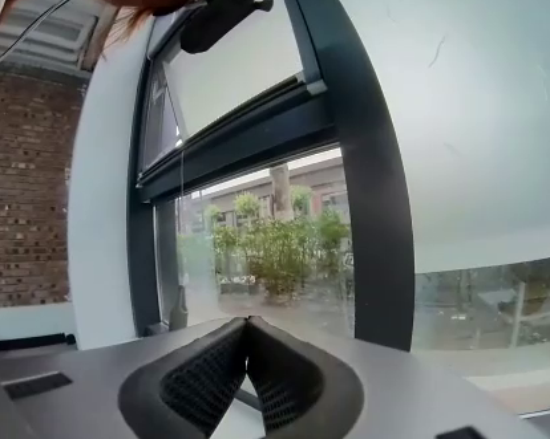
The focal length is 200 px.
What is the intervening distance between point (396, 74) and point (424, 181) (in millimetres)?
209

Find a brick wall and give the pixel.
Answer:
(1, 200)

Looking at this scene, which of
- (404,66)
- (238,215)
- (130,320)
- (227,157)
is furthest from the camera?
(130,320)

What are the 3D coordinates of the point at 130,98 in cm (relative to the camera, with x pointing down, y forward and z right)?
(-63.4, 79.4, -73.2)

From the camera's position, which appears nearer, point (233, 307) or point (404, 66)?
point (404, 66)

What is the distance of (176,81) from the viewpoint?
77.5 cm

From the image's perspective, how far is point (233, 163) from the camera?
469 mm

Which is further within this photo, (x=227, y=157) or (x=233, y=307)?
(x=233, y=307)

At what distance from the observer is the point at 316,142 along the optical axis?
37.8 cm

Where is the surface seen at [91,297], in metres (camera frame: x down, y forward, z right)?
(0.321, 0.591, -0.739)

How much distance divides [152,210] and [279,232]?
2.244 feet

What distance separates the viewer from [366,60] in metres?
0.258

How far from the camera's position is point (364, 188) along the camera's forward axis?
0.866ft

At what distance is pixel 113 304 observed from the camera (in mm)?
665

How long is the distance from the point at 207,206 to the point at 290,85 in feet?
1.492

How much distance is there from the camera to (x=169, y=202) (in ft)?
2.578

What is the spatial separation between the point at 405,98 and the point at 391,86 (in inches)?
1.46

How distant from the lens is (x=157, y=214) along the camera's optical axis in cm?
84.7
